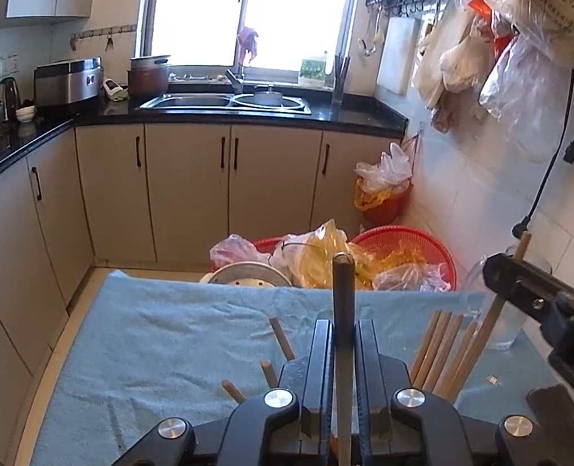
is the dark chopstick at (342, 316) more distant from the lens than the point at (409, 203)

No

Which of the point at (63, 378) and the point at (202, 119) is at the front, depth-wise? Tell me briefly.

The point at (63, 378).

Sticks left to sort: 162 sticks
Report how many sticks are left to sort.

162 sticks

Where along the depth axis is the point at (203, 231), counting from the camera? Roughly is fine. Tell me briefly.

Depth: 1.5 m.

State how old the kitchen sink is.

The photo doesn't show how old the sink is, so I can't tell.

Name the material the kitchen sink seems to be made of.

The sink seems to be made of stainless steel.

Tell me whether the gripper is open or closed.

The gripper looks mostly closed, with only a narrow gap between its fingers.

